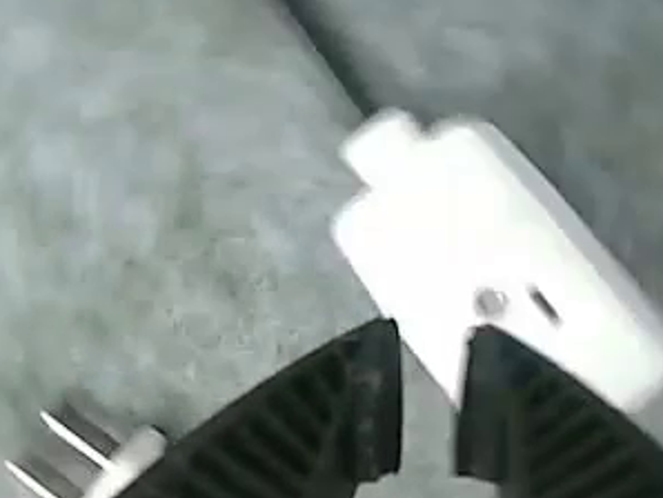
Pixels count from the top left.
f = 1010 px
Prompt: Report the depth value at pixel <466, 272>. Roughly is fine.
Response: 153mm

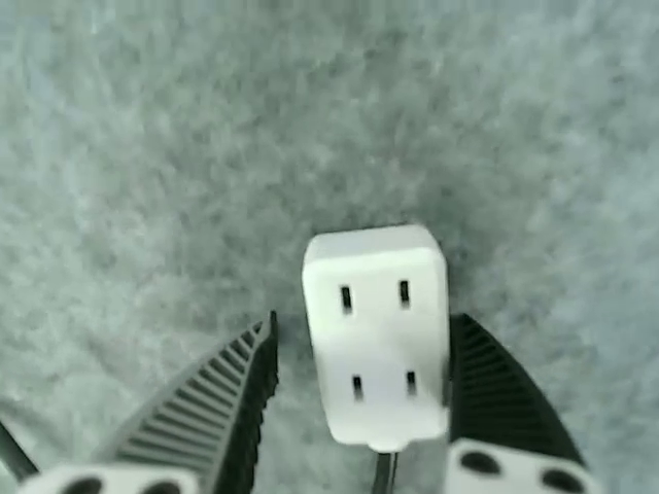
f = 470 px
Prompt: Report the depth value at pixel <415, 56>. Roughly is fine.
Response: 108mm

